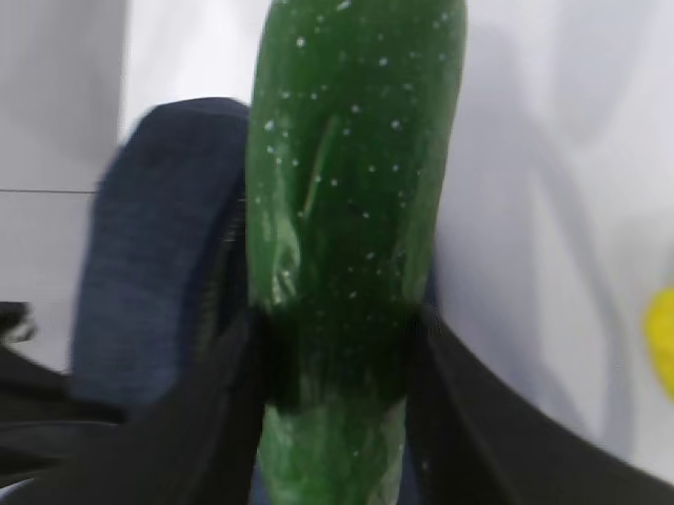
Along the viewing direction, how far away is the spot at column 420, row 114?
A: 4.4 cm
B: 9.4 cm
C: 20.3 cm
D: 43.7 cm
B
Hey, which is nearer the camera, the spot at column 658, row 345 or the spot at column 477, row 319?
A: the spot at column 658, row 345
B: the spot at column 477, row 319
A
What's the range from the camera to the spot at column 487, row 259?
A: 14.9 cm
B: 30.4 cm
B
How far away does the spot at column 499, row 319 sit from the point where this was shot?
A: 47.7 cm
B: 30.0 cm
C: 11.8 cm
D: 18.8 cm
B
Estimate how far the spot at column 420, row 114 lies from the spot at column 487, row 259 in the physical scene.
A: 68.9 cm
B: 32.7 cm
C: 47.4 cm
D: 22.5 cm
D
Quick one: the spot at column 463, row 419 nearer the lens than the spot at column 96, row 319?
A: Yes
B: No
A
distance the spot at column 499, row 319 and the spot at column 463, row 419
A: 35.6 cm
B: 79.2 cm
C: 53.1 cm
D: 23.8 cm
D
